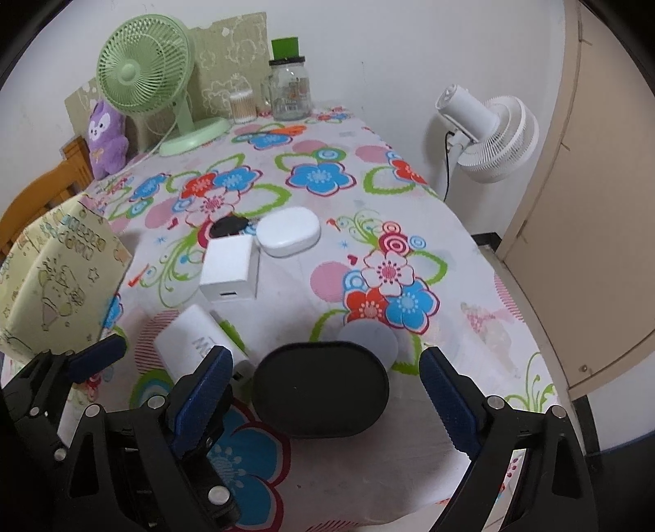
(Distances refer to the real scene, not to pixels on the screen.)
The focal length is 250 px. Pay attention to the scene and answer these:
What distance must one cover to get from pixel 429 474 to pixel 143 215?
1.313 feet

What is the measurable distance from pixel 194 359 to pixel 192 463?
7.0 centimetres

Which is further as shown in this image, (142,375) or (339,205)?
(339,205)

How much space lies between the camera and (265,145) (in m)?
0.360

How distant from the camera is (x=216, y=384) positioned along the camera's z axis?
91 millimetres

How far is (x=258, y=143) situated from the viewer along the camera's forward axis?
36.6 centimetres

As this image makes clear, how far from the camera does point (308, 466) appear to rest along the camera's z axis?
0.368 feet

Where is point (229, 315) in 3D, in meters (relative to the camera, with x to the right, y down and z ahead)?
(-0.070, 0.026, 0.173)

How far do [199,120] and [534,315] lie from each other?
60.29 inches

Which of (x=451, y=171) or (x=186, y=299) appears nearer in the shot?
(x=186, y=299)

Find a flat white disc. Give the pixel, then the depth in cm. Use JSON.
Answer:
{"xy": [368, 339], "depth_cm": 15.6}

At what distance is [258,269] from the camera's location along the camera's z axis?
199 mm

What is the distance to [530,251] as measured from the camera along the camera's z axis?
90.0 cm

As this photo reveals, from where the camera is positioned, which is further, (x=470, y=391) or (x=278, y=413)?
(x=278, y=413)

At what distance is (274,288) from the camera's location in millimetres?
187

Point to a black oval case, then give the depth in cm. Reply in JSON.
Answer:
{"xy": [319, 388], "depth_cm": 12.1}

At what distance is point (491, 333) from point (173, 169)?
0.489 metres

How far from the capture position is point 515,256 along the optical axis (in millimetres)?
1011

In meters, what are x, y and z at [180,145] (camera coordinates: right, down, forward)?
(-0.290, -0.270, 0.390)
